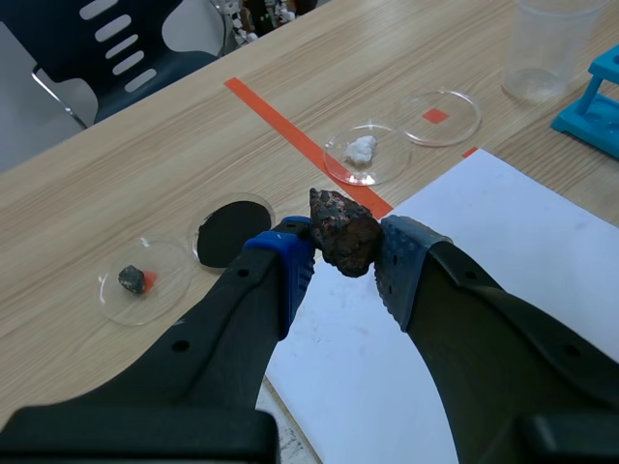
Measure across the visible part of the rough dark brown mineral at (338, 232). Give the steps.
True span ≈ 2.8 cm
Opposite edges: (310, 217), (376, 252)
Apparent span = √((376 − 310)² + (252 − 217)²) = 75 px
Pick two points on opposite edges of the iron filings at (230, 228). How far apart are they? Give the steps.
True span ≈ 8.0 cm
Opposite edges: (198, 258), (258, 204)
Apparent span = √((258 − 198)² + (258 − 204)²) = 81 px
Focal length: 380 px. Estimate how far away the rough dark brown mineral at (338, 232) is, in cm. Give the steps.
Distance = focal length × true span / apparent span = 380 × 2.8 / 75 = 14.2 cm
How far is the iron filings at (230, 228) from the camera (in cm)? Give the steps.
Distance = focal length × true span / apparent span = 380 × 8.0 / 81 = 37.5 cm
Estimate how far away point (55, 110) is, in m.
1.01
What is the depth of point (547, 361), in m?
0.07
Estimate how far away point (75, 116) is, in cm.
92.3
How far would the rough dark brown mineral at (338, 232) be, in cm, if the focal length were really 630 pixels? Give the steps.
Distance = focal length × true span / apparent span = 630 × 2.8 / 75 = 23.5 cm
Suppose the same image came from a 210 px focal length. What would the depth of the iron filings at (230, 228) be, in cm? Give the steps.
Distance = focal length × true span / apparent span = 210 × 8.0 / 81 = 20.7 cm
